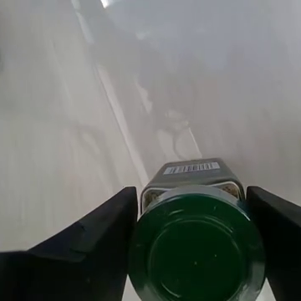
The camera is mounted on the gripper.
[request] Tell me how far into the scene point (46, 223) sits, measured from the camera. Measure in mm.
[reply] ~233 mm
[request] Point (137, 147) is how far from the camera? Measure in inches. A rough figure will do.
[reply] ~9 in
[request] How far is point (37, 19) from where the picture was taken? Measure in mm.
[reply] ~252 mm
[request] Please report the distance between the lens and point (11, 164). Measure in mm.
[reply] ~246 mm
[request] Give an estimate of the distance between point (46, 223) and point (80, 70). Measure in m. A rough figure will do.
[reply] ~0.13 m
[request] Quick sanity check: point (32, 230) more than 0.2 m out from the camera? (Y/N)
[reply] Y
